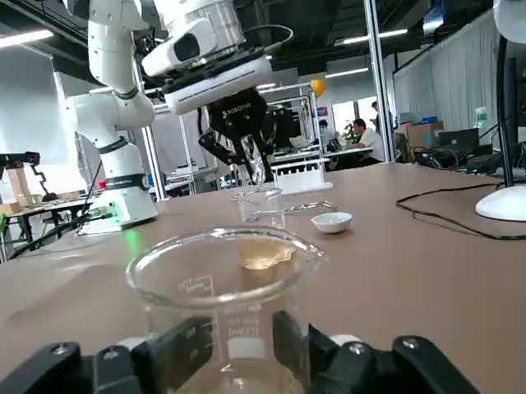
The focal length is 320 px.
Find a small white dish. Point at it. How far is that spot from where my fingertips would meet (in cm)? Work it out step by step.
Where the fingertips would meet: pixel (246, 309), depth ≈ 15.6 cm
Small white dish: pixel (334, 222), depth ≈ 54.1 cm
Ahead = object depth - fingertip depth = 54.1 - 15.6 = 38.5 cm
Right of the fingertips ≈ 12.9 cm
Down from the fingertips ≈ -1.4 cm
Straight-line distance = sqrt(ahead^2 + right^2 + down^2) = sqrt(38.5^2 + 12.9^2 + (-1.4)^2) = 40.6 cm
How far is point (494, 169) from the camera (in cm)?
92.4
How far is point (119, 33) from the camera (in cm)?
72.9
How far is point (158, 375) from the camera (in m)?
0.083
